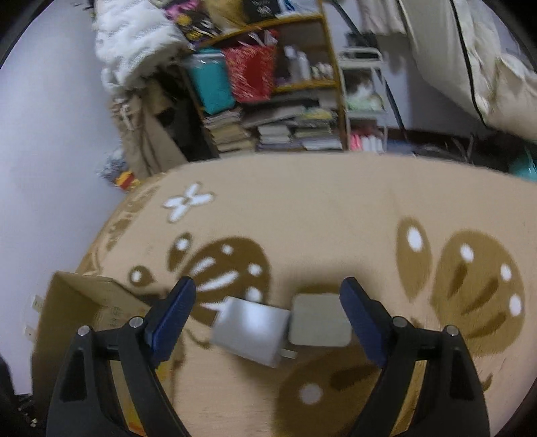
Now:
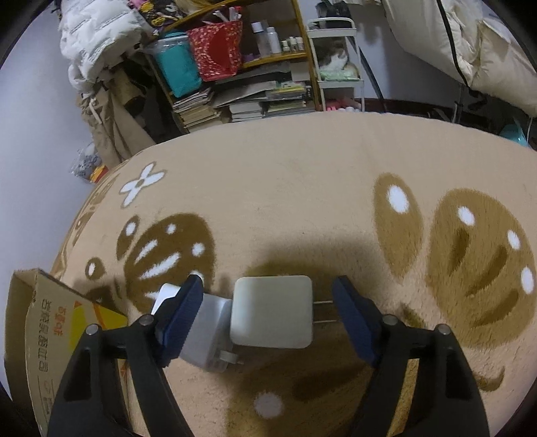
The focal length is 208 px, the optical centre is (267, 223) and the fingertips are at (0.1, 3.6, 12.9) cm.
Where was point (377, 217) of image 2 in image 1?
[397, 252]
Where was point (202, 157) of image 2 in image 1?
[250, 186]
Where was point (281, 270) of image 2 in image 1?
[326, 290]
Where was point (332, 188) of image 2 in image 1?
[364, 227]
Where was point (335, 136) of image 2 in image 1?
[367, 179]
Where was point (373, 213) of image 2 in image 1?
[394, 249]
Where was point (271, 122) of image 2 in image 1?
[310, 158]
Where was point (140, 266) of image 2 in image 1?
[196, 279]
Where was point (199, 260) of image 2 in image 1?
[256, 278]
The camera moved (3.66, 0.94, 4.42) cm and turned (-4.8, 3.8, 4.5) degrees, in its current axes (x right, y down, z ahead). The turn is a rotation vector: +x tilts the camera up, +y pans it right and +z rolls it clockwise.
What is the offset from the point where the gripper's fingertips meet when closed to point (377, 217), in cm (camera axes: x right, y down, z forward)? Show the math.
In image 1: (397, 252)
Lens distortion: too large to triangulate
Estimated depth ≈ 15.1 cm
Right of the camera ≈ 8.8 cm
Down from the camera ≈ -0.5 cm
From the fingertips = (right, down, depth) − fingertips = (8.8, -0.5, 15.1) − (0.1, 3.6, 12.9) = (8.7, -4.1, 2.2) cm
Would closing now pinch that exact spot? no
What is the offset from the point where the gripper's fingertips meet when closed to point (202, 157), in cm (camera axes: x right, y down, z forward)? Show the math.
In image 1: (250, 186)
Lens distortion: too large to triangulate
Estimated depth ≈ 26.9 cm
Right of the camera ≈ -9.1 cm
Down from the camera ≈ -9.1 cm
From the fingertips = (right, down, depth) − fingertips = (-9.1, -9.1, 26.9) − (0.1, 3.6, 12.9) = (-9.2, -12.7, 14.0) cm
Would closing now pinch that exact spot? no
